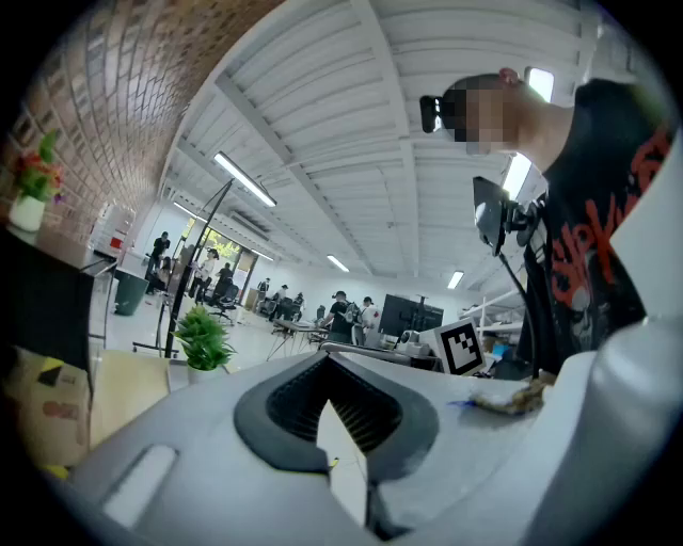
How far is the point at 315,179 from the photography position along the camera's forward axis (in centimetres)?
232.5

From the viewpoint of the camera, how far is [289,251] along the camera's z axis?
5.380 meters

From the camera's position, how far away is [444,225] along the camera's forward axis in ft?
8.054

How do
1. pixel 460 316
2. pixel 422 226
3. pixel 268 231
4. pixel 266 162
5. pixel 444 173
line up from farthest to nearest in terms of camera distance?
1. pixel 268 231
2. pixel 460 316
3. pixel 422 226
4. pixel 266 162
5. pixel 444 173

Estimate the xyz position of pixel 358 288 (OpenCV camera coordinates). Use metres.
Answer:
(0.433, 0.521, 4.807)

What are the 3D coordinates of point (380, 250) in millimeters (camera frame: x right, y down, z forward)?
(938, -542, 4027)

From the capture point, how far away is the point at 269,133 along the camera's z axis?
1.534m

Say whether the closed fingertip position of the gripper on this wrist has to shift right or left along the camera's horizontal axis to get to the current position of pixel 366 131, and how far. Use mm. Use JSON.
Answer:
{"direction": "right", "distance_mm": 238}

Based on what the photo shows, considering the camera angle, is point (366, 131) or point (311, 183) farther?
point (311, 183)

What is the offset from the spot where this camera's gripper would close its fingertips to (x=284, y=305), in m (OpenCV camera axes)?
(-1.699, 0.929, 4.276)

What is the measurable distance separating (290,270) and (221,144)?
3988mm

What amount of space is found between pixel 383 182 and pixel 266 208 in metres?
2.832

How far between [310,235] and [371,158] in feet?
9.671

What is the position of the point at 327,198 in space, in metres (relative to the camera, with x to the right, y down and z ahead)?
(-0.297, -1.298, 2.727)

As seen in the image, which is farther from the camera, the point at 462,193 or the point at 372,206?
the point at 372,206

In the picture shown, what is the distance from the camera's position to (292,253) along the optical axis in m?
5.316

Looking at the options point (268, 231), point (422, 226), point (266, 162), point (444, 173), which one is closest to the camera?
point (444, 173)

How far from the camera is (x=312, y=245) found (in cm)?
501.9

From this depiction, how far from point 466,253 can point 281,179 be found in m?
3.920

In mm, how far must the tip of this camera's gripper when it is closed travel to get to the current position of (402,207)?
2708

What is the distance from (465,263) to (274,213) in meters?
4.815

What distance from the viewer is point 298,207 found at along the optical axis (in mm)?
3190

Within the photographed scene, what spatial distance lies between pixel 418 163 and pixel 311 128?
1334mm

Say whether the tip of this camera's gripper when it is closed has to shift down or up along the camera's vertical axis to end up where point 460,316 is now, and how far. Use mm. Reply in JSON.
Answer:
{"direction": "down", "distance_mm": 1095}

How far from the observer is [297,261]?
213.41 inches

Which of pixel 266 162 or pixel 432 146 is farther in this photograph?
pixel 266 162

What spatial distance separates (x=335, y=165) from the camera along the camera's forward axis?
6.478ft
